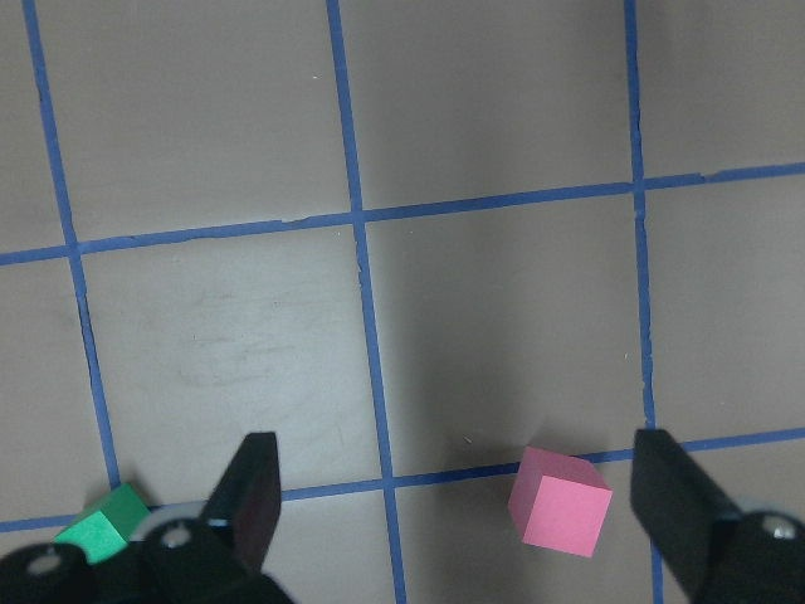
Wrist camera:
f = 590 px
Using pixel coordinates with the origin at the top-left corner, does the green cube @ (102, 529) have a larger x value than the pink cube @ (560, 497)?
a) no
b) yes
a
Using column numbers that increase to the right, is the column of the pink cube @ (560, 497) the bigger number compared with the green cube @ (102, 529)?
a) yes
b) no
a
